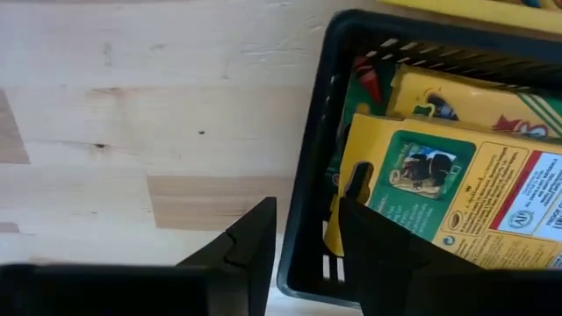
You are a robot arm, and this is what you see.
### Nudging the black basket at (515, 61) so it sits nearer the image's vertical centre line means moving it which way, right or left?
left

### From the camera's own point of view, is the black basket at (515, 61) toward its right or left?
right

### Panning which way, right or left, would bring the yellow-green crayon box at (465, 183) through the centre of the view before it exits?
right

